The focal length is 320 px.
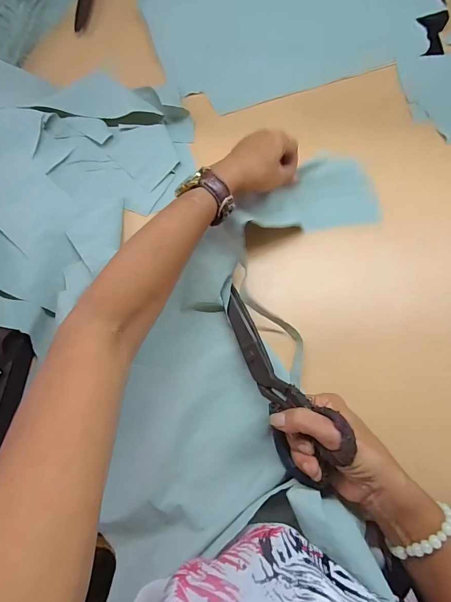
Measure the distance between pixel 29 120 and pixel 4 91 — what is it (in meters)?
0.065

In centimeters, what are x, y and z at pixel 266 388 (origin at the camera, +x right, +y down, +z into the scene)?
(4.0, 8.5, 32.2)

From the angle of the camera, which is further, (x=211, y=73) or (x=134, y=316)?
(x=211, y=73)

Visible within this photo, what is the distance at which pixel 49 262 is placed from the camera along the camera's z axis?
0.366 m

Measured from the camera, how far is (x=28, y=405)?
18.9 centimetres

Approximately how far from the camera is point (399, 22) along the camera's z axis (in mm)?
467

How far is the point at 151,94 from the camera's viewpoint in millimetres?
436

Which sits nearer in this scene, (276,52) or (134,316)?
(134,316)

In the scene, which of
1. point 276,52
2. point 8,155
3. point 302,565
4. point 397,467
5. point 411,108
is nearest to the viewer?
point 302,565

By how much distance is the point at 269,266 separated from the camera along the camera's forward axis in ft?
1.259

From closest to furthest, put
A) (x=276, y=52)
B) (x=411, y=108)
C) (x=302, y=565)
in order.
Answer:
1. (x=302, y=565)
2. (x=411, y=108)
3. (x=276, y=52)

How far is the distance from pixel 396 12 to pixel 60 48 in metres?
0.545

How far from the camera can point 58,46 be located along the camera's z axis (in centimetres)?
51.0

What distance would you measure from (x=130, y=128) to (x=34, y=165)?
14.1 cm

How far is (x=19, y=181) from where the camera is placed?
396 millimetres

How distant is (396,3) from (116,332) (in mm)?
632

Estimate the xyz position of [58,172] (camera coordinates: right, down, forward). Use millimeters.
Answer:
(-224, -174, 414)

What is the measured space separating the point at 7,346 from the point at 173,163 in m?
0.299

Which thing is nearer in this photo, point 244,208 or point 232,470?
point 232,470

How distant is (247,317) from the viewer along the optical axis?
0.346m

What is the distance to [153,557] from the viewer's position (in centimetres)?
30.0

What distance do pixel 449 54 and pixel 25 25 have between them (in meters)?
0.671

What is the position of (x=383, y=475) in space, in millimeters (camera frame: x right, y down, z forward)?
(120, 131, 254)
